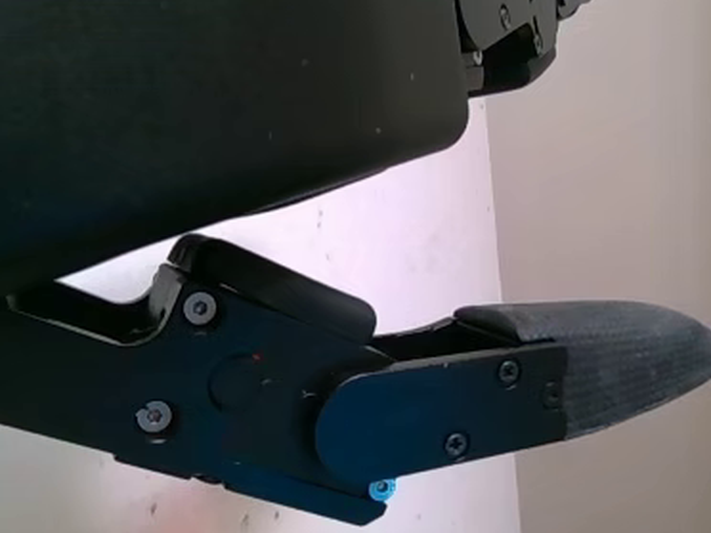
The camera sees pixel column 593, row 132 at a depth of 53.5 cm.
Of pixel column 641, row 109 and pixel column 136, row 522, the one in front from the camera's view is pixel column 136, row 522.
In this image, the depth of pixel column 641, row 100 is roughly 52.2 cm.
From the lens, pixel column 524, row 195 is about 55.7 cm away.
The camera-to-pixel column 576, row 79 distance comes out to 52.9 cm.
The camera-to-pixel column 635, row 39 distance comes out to 51.3 cm.
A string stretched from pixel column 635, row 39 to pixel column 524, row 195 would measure 13.2 cm.
